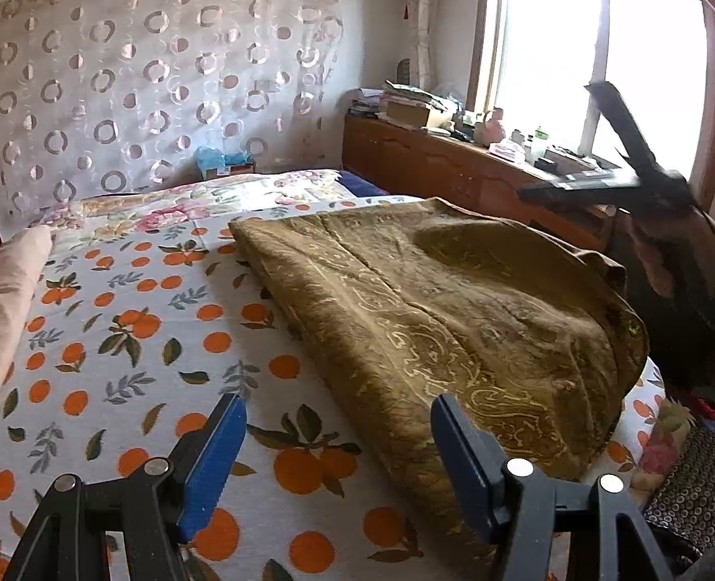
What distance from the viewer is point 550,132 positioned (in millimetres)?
1504

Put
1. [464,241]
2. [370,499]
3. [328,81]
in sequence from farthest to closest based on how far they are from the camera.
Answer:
[328,81]
[464,241]
[370,499]

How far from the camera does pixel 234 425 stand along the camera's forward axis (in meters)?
0.096

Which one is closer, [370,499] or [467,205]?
[370,499]

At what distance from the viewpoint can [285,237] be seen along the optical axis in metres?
0.312

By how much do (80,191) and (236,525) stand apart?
2.082m

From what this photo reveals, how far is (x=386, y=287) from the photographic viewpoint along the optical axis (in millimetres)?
260

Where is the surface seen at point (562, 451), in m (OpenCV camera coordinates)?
(0.109, 0.081, 0.139)

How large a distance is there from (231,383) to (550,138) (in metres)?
1.900

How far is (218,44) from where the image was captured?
1.418 m

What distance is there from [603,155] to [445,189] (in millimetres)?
893

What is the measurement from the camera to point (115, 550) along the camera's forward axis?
0.087m

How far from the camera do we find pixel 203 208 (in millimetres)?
1028

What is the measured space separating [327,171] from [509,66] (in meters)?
1.332

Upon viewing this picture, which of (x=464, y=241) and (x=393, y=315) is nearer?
(x=393, y=315)

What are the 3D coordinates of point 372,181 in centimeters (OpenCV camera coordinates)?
(10.1, -68.9, 206.2)

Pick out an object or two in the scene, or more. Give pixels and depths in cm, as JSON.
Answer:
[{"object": "olive-gold patterned garment", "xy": [456, 304], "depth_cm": 24.5}, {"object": "orange-print sheet", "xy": [127, 331], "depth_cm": 20.2}, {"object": "wooden cabinet", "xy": [456, 166], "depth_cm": 152.4}]

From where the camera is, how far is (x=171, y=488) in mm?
61
